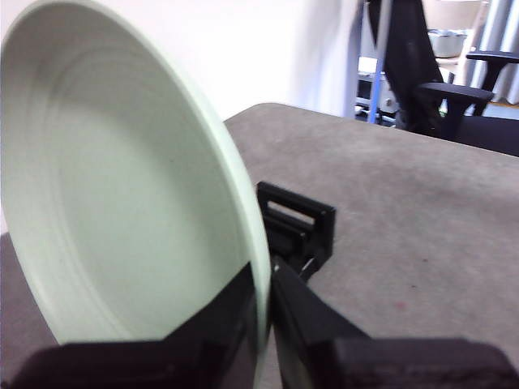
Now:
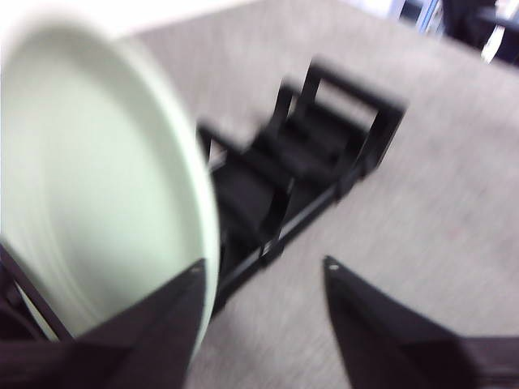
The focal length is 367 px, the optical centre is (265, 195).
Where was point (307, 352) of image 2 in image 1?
out of view
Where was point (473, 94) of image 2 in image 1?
[411, 170]
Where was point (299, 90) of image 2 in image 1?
hidden
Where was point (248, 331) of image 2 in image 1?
out of view
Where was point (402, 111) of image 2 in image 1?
[335, 211]
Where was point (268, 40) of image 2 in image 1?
hidden
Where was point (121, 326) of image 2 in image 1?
on the gripper
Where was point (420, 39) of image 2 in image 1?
[362, 129]
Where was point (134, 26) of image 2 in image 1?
hidden
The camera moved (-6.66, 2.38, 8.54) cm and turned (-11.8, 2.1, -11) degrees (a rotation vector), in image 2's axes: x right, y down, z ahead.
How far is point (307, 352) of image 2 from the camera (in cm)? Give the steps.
Same point in image 1: out of view, so can't triangulate
Estimated depth ≈ 27.4 cm
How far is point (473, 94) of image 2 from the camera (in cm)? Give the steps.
Same point in image 1: (411, 170)
Lens distortion: small
Without the rotation = (411, 170) rotated by (11.8, -2.1, 11) degrees = (409, 121)
Parallax in x = 409 - 473 = -64 px
Pixels from centre = 409 - 265 = 144 px
Depth = (focal length · move right - pixels from centre · move ahead) / parallax = (367 · (-6.66) - 144 · 8.54) / (-64) = (-2444.22 - 1229.76) / (-64) = -3673.98 / (-64) = 57.4 cm
